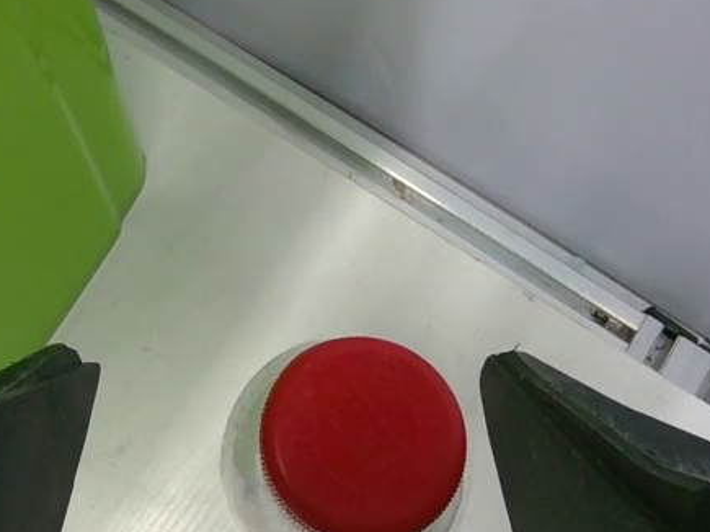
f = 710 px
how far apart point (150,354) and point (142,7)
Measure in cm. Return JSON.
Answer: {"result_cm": 21.3}
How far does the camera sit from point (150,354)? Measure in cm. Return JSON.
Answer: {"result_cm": 33.3}
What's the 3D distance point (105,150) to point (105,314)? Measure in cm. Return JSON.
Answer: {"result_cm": 8.7}
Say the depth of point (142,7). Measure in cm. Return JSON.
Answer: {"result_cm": 41.2}
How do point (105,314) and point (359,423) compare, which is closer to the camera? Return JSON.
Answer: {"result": "point (359,423)"}
